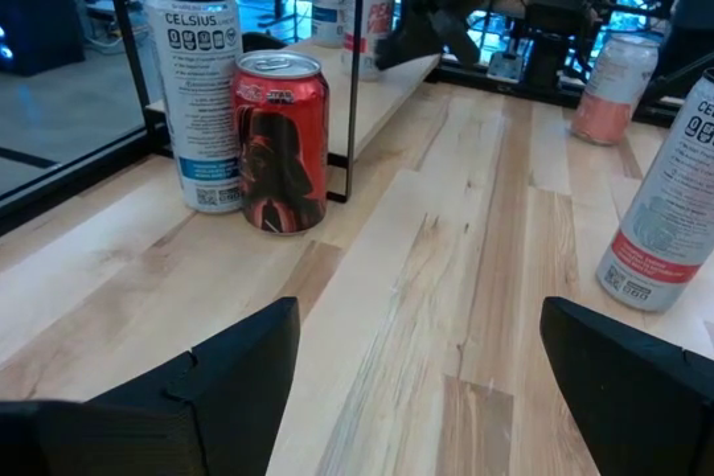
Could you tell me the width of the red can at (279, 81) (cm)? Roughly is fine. 6 cm.
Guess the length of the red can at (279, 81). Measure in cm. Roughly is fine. 13 cm.
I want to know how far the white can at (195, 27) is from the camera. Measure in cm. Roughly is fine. 25 cm.
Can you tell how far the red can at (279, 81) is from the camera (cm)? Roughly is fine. 26 cm.
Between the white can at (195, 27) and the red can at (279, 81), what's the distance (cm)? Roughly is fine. 6 cm.
